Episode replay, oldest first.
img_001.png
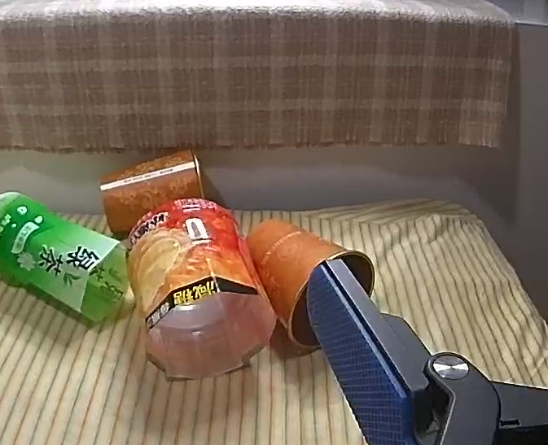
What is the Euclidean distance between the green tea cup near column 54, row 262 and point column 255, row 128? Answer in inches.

~8.2 in.

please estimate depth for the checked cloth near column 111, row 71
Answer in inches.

~14.9 in.

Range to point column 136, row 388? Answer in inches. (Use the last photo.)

~11.5 in.

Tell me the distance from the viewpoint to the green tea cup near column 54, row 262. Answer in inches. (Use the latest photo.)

~12.1 in.

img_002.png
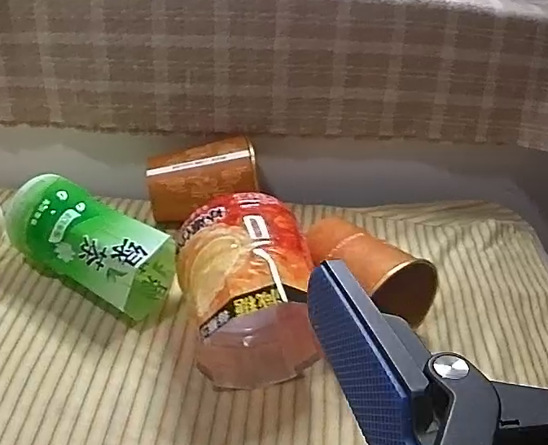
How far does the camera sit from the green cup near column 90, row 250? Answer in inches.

~11.4 in.

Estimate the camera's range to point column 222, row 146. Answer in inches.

~14.9 in.

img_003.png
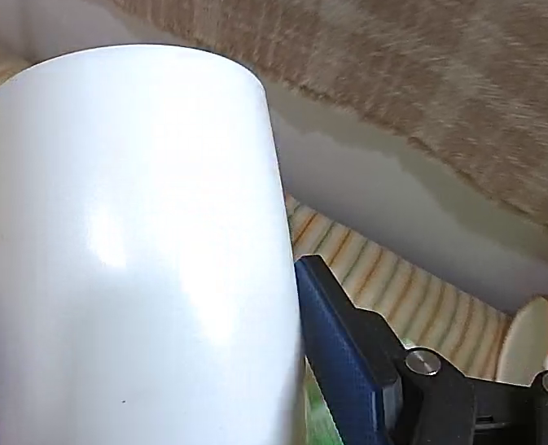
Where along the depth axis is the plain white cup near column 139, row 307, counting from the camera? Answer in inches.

~3.3 in.

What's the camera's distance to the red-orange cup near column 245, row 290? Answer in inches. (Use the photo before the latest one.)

~9.8 in.

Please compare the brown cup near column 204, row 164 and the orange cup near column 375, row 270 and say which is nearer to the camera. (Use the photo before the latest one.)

The orange cup.

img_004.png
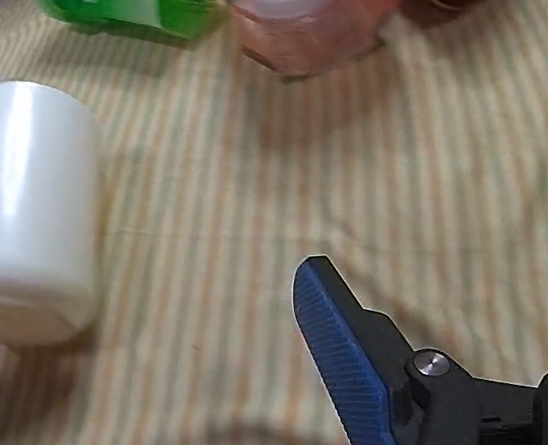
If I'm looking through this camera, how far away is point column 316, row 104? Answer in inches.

~8.7 in.

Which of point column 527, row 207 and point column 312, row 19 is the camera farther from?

Point column 312, row 19.

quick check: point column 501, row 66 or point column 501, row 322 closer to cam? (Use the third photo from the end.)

Point column 501, row 322.

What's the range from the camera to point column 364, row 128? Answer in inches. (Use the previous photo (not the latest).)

~7.7 in.

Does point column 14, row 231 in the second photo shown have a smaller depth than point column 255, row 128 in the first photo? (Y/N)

Y.

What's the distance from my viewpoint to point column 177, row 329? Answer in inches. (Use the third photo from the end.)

~12.3 in.

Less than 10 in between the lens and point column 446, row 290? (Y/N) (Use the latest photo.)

Y.

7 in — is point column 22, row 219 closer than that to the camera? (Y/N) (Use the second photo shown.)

N.

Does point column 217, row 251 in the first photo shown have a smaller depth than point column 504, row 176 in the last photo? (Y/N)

N.

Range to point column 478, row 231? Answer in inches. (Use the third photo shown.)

~8.3 in.

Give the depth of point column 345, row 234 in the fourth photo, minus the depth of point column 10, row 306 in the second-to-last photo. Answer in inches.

3.9 in.

